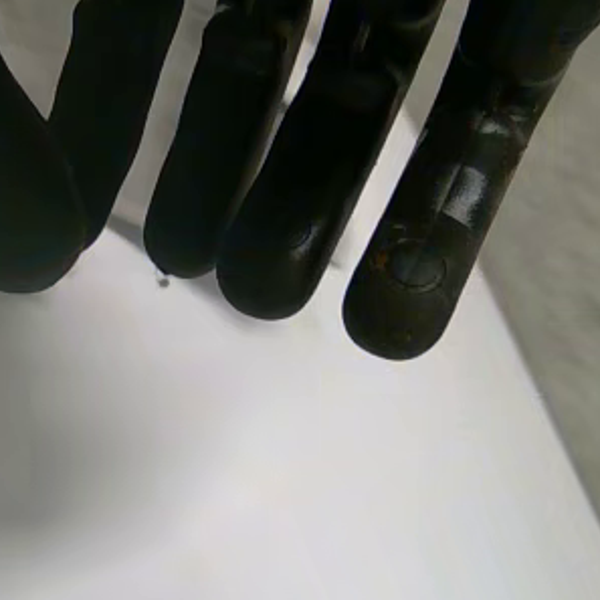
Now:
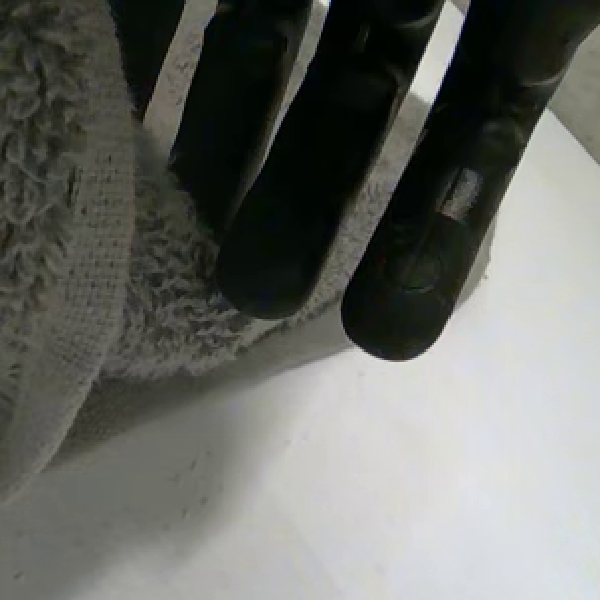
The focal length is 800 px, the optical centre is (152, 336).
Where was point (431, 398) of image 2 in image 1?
[237, 547]
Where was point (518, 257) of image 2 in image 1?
[399, 439]
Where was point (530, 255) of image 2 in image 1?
[413, 441]
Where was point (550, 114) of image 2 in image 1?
[499, 316]
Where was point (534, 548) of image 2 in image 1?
out of view
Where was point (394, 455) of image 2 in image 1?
[170, 590]
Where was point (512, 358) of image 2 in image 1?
[346, 533]
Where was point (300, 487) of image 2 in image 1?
[47, 591]
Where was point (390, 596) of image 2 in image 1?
out of view
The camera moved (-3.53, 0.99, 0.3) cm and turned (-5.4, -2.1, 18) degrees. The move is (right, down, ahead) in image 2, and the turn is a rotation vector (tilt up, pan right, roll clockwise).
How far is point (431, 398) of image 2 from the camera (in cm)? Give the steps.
Match in image 1: (237, 547)
Lens distortion: small
Without the rotation = (237, 547) rotated by (5.4, 2.1, -18) degrees = (313, 430)
Disparity in x = 313 - 431 = -118 px
Pixels from centre = 313 - 152 = 161 px
Depth = (focal length · move right - pixels from centre · move ahead) / disparity = (800 · (-3.53) - 161 · 0.3) / (-118) = (-2824 - 48.3) / (-118) = -2872.3 / (-118) = 24.3 cm
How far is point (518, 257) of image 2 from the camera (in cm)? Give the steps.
Match in image 1: (399, 439)
Lens distortion: small
Without the rotation = (399, 439) rotated by (5.4, 2.1, -18) degrees = (438, 279)
Disparity in x = 438 - 518 = -80 px
Pixels from centre = 438 - 152 = 286 px
Depth = (focal length · move right - pixels from centre · move ahead) / disparity = (800 · (-3.53) - 286 · 0.3) / (-80) = (-2824 - 85.8) / (-80) = -2909.8 / (-80) = 36.4 cm
